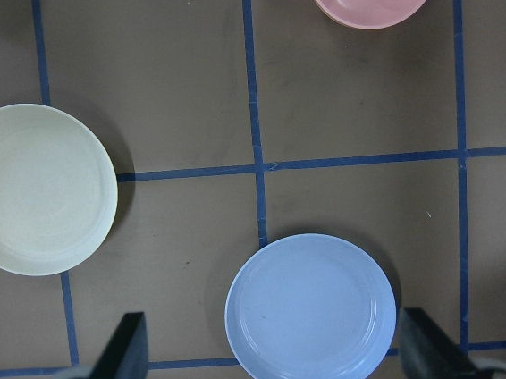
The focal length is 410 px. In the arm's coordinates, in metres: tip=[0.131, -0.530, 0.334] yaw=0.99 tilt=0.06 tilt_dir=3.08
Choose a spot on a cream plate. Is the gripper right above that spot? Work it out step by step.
Cream plate: at (33, 188)
Going straight down, the gripper lands at: (259, 207)
Error right in the image ≈ -0.273 m
Error up in the image ≈ 0.028 m
Image right, in the arm's axes = (cos(yaw), sin(yaw)) = (cos(0.99), sin(0.99)) = (0.549, 0.836)
Image up, in the arm's axes = (-sin(yaw), cos(yaw)) = (-0.836, 0.549)
Move = error right * image right + error up * image up = -0.273 * (0.549, 0.836) + 0.028 * (-0.836, 0.549) = (-0.173, -0.213) m
New position = tip + move = (0.131, -0.530) + (-0.173, -0.213) = (-0.042, -0.743) m
Distance to move = sqrt((-0.173)^2 + (-0.213)^2) = 0.274 m
Lined up (within 0.02 m)? 0.274 >= 0.02, so no
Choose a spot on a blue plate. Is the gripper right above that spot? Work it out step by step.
Blue plate: at (311, 307)
Going straight down, the gripper lands at: (259, 207)
Error right in the image ≈ 0.062 m
Error up in the image ≈ -0.126 m
Image right, in the arm's axes = (cos(yaw), sin(yaw)) = (cos(0.99), sin(0.99)) = (0.549, 0.836)
Image up, in the arm's axes = (-sin(yaw), cos(yaw)) = (-0.836, 0.549)
Move = error right * image right + error up * image up = 0.062 * (0.549, 0.836) + (-0.126) * (-0.836, 0.549) = (0.139, -0.017) m
New position = tip + move = (0.131, -0.530) + (0.139, -0.017) = (0.270, -0.547) m
Distance to move = sqrt(0.139^2 + (-0.017)^2) = 0.140 m
Lined up (within 0.02 m)? 0.140 >= 0.02, so no
